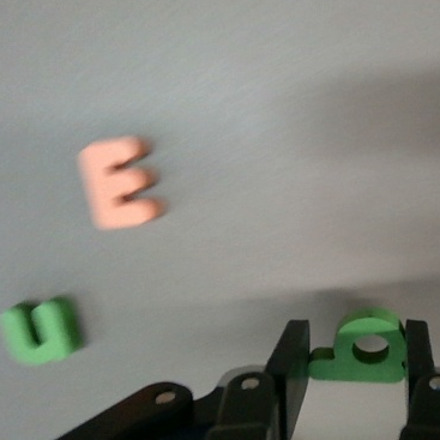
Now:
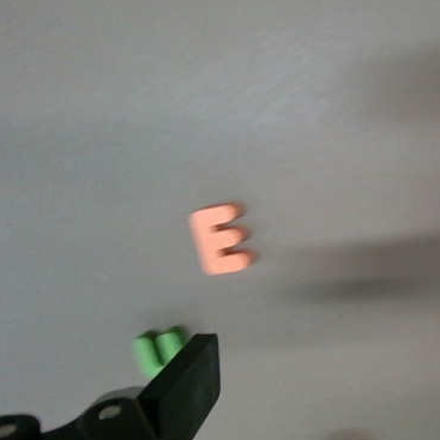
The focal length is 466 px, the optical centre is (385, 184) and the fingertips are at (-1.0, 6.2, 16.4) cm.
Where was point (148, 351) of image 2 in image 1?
[20, 327]
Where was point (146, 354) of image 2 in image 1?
[18, 330]
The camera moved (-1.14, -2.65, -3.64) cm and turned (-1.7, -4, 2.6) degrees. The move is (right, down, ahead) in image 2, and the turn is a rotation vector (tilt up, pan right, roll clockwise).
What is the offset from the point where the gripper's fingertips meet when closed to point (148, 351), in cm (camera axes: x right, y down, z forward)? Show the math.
Same point in image 1: (20, 327)
Lens distortion: small
Without the rotation = (20, 327) rotated by (1.7, 4, -2.6) degrees = (79, 320)
Parallax in x = 79 - 148 = -69 px
Pixels from centre = 79 - 385 = -306 px
Depth = (focal length × move right - pixels from centre × move ahead) / parallax = (466 × (-1.14) - (-306) × (-3.64)) / (-69) = (-531.24 - 1113.84) / (-69) = -1645.08 / (-69) = 23.8 cm
Right of the camera = (x - centre x) × depth / focal length = (148 - 385) × 23.8 / 466 = -12.1 cm
Down from the camera = (y - centre y) × depth / focal length = (351 - 184) × 23.8 / 466 = 8.5 cm
Offset = (right, down, depth) - fingertips = (-12.1, 8.5, 23.8) - (-1.0, 6.2, 16.4) = (-11.1, 2.3, 7.4) cm
Is that point where the fingertips would close? no
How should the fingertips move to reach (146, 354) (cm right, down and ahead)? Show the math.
Same point in image 1: (18, 330)
Lens distortion: small
Without the rotation = (18, 330) rotated by (1.7, 4, -2.6) degrees = (77, 323)
Parallax in x = 77 - 146 = -69 px
Pixels from centre = 77 - 385 = -308 px
Depth = (focal length × move right - pixels from centre × move ahead) / parallax = (466 × (-1.14) - (-308) × (-3.64)) / (-69) = (-531.24 - 1121.12) / (-69) = -1652.36 / (-69) = 23.9 cm
Right of the camera = (x - centre x) × depth / focal length = (146 - 385) × 23.9 / 466 = -12.3 cm
Down from the camera = (y - centre y) × depth / focal length = (354 - 184) × 23.9 / 466 = 8.7 cm
Offset = (right, down, depth) - fingertips = (-12.3, 8.7, 23.9) - (-1.0, 6.2, 16.4) = (-11.3, 2.5, 7.5) cm
Is that point where the fingertips would close? no
